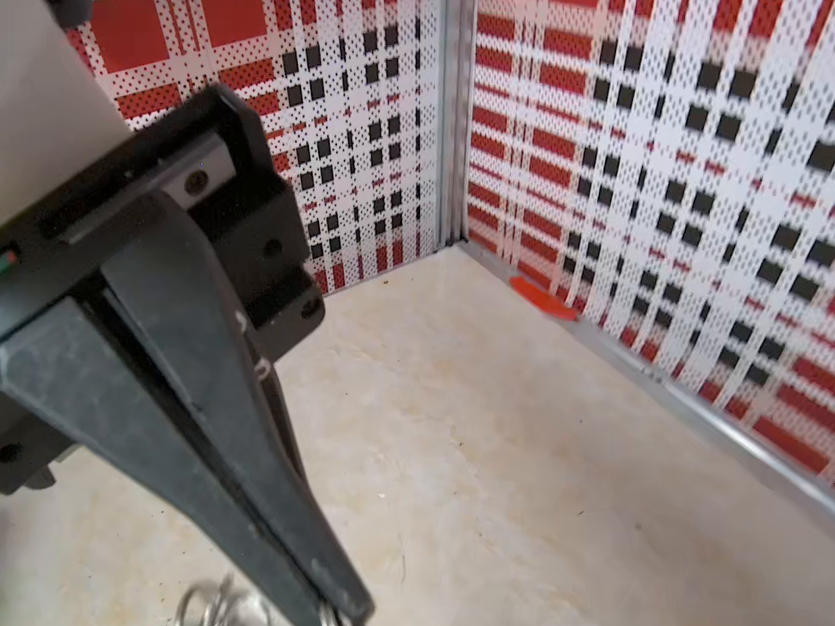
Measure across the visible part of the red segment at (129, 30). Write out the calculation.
Actual span ≈ 6.7 cm
Edges: (96, 39), (160, 22)
Span in pixels = √((160 − 96)² + (39 − 22)²) = 66 px
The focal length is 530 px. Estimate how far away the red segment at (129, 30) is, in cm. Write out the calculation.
Distance from the camera = focal length × actual span ÷ span in pixels = 530 × 6.7 ÷ 66 = 53.8 cm
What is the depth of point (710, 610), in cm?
41.8
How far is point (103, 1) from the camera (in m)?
0.520
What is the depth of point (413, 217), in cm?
84.6
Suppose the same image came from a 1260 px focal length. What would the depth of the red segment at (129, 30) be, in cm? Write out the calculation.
Distance from the camera = focal length × actual span ÷ span in pixels = 1260 × 6.7 ÷ 66 = 127.9 cm
